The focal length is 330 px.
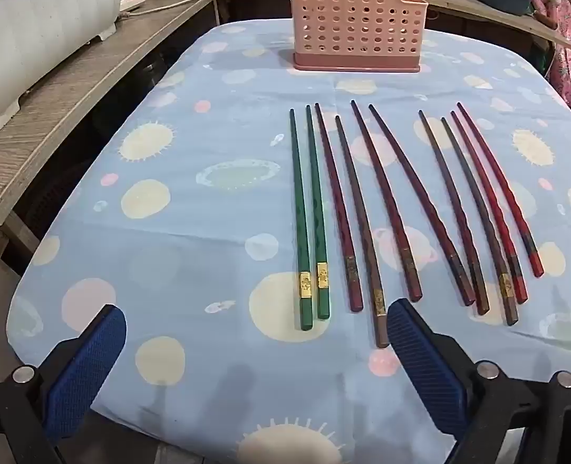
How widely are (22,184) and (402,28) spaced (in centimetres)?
47.2

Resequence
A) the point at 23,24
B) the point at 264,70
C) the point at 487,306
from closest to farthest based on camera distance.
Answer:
the point at 487,306
the point at 23,24
the point at 264,70

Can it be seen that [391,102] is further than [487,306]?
Yes

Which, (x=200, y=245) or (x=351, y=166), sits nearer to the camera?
(x=200, y=245)

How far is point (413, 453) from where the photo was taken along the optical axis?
0.147m

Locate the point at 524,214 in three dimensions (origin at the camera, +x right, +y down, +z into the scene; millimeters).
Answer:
(225, -11, 242)

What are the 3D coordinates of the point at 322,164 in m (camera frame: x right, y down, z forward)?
(0.034, -0.060, 0.287)

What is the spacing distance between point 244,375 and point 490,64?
590 mm

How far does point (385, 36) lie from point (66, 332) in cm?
47.4

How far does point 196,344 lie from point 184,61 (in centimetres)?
43.6

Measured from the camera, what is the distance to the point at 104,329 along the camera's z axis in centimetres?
9.0

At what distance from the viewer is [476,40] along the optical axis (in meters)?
0.500

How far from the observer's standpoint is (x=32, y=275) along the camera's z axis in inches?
8.76

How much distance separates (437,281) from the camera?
0.214 metres

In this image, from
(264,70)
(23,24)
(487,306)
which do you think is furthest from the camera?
(264,70)

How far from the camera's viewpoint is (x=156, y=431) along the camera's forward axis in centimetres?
16.4

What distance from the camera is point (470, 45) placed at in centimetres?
47.8

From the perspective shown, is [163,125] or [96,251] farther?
[163,125]

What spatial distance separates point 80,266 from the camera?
0.229 m

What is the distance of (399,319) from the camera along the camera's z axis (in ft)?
0.351

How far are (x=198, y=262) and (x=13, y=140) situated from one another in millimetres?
249

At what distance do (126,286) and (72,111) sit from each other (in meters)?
0.196

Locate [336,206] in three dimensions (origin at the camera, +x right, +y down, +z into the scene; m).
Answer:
(0.041, -0.020, 0.257)
